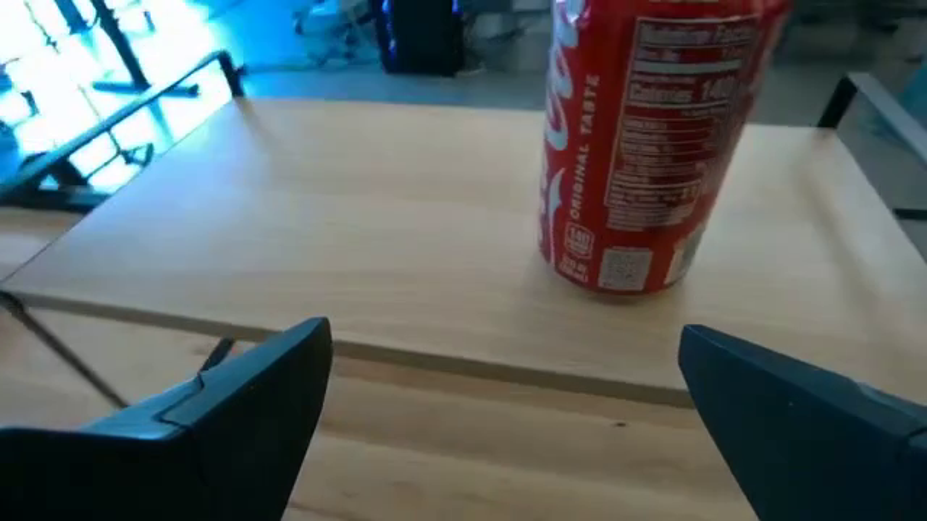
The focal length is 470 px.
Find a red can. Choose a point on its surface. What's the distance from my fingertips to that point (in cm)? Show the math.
Where the fingertips would meet: pixel (518, 339), depth ≈ 10.9 cm
Red can: pixel (658, 60), depth ≈ 12.0 cm
Ahead = object depth − fingertip depth = 12.0 − 10.9 = 1.1 cm
Right of the fingertips ≈ 3.7 cm
Down from the fingertips ≈ -7.0 cm
Distance = √(ahead² + right² + down²) = √(1.1² + 3.7² + (-7.0)²) = 8.0 cm
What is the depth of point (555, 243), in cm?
18.3
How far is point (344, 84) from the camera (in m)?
2.723
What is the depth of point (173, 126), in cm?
246.0
